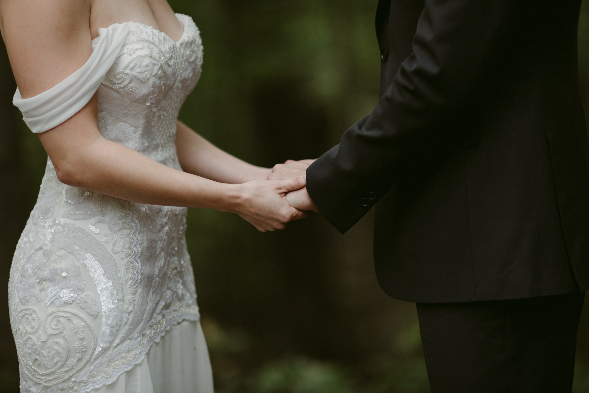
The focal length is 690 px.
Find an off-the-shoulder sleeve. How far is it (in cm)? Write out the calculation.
Pixel: (74, 84)
Endpoints: (29, 126), (129, 28)
Apparent size = sqrt((129 - 29)**2 + (126 - 28)**2) = 140 px
Actual size ~ 18.5 cm
Distance = focal length * actual size / apparent size = 690 * 18.5 / 140 = 91.2 cm
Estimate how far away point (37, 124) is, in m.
0.91
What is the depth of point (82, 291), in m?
0.95
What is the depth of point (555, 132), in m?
0.90
